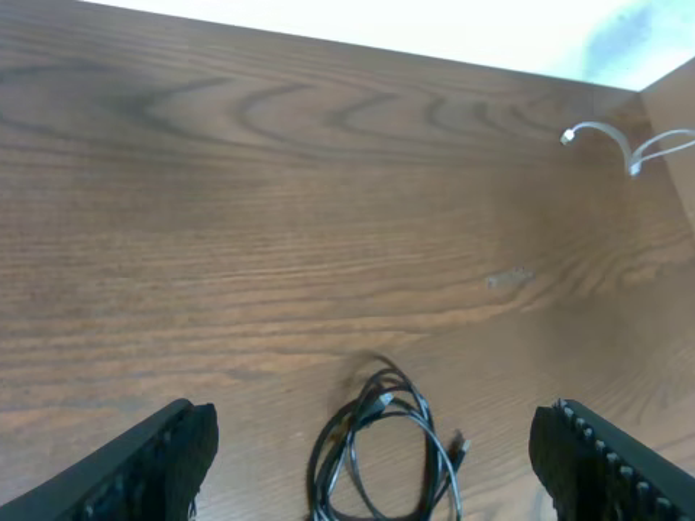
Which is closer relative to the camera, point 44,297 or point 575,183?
point 44,297

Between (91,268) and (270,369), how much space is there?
0.517ft

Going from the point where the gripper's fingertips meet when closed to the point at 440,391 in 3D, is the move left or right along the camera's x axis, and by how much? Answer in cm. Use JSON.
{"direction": "right", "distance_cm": 9.0}

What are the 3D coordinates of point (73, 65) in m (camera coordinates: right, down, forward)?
(-0.226, -0.161, 0.401)

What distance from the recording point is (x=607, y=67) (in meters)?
0.76

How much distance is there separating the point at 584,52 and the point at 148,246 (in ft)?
2.24

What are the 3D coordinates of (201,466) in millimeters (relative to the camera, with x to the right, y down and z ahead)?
(-30, 43, 100)

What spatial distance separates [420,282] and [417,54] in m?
0.31

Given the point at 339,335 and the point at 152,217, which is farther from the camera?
the point at 339,335

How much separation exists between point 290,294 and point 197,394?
0.11 metres

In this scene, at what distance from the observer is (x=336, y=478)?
0.40m

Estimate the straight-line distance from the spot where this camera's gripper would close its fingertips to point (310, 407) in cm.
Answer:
32.8

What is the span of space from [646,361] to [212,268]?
0.60 meters

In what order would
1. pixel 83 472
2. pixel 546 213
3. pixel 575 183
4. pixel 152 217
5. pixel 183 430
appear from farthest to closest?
pixel 575 183 → pixel 546 213 → pixel 152 217 → pixel 183 430 → pixel 83 472

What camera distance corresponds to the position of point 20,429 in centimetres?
31.8

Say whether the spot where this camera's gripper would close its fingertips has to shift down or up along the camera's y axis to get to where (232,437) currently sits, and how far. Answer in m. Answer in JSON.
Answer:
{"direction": "down", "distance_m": 0.105}

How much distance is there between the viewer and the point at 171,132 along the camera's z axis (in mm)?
422

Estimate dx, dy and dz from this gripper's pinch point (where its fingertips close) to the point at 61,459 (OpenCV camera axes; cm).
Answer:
(-19.5, 9.9, 22.7)

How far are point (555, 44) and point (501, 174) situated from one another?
22.4 cm

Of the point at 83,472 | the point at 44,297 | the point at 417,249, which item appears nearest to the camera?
the point at 83,472

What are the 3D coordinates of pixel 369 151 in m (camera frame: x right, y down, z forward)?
(0.026, -0.121, 0.519)

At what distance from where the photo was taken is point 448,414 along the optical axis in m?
0.47

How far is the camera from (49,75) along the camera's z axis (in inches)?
15.37

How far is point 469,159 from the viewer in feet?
1.93

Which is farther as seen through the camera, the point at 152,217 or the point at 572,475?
the point at 152,217

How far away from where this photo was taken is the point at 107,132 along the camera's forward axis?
398mm

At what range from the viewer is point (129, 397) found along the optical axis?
0.35 meters
